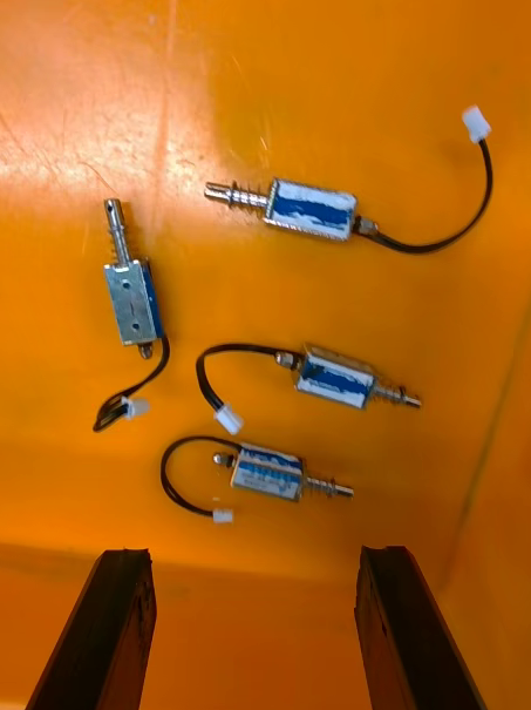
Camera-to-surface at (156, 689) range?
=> 165 mm
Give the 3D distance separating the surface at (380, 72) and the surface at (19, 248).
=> 147 mm
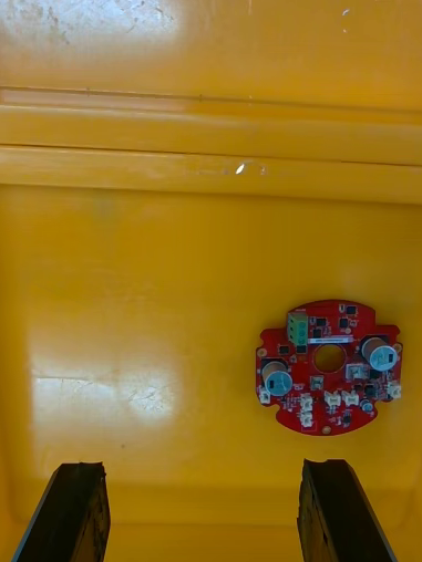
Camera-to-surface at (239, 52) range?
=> 210 mm
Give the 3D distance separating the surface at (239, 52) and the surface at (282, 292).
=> 132 mm
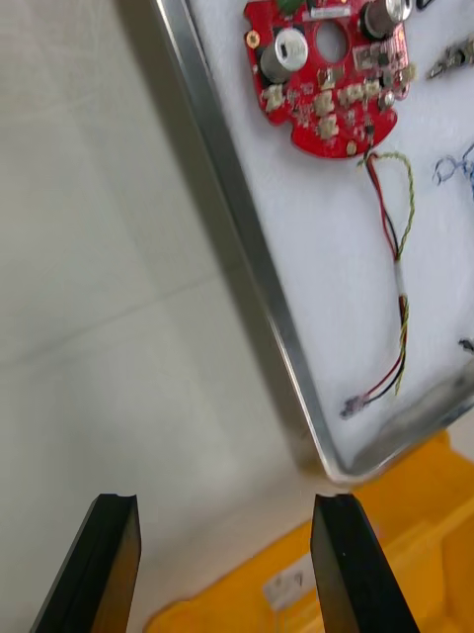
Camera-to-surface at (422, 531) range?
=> 261 mm
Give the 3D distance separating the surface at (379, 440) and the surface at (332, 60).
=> 251 mm
